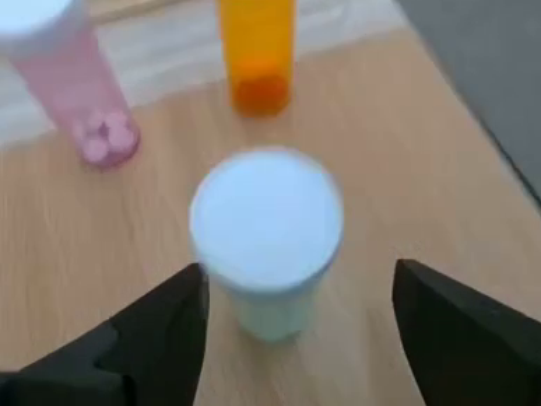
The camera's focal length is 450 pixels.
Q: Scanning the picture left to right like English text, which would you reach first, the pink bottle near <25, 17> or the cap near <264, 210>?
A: the pink bottle
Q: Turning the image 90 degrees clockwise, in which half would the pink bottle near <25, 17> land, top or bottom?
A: top
